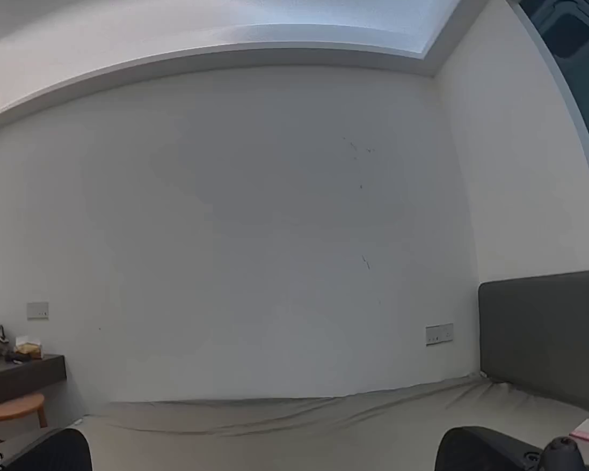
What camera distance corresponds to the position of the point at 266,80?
5.456 ft

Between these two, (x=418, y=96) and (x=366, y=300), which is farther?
(x=418, y=96)

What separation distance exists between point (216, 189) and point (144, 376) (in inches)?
39.47

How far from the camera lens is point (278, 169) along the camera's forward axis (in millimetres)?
1538

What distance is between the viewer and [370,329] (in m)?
1.405

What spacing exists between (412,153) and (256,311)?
3.991 ft

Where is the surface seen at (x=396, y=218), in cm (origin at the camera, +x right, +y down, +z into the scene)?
(52.9, -9.7, 154.1)

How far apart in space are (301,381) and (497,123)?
1.627 m

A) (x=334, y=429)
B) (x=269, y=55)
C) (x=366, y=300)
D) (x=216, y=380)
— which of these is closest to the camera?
(x=334, y=429)

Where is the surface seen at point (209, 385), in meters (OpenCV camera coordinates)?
(-0.395, 0.703, 1.276)

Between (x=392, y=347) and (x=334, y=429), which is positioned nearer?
(x=334, y=429)

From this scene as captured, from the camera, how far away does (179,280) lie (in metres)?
1.373

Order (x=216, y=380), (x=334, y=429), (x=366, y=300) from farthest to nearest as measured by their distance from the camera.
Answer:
(x=366, y=300)
(x=216, y=380)
(x=334, y=429)

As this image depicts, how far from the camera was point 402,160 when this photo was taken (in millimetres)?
1623

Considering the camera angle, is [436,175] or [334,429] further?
[436,175]

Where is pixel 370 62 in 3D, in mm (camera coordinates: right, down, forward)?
(484, -1090, 1706)

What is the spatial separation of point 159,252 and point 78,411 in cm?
100.6

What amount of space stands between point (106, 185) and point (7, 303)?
0.964 m

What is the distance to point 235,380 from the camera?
1293mm

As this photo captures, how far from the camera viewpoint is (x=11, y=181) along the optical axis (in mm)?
1382

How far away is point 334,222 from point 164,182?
0.889 m

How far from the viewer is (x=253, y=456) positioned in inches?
30.09

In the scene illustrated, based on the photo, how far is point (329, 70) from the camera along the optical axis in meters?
1.721
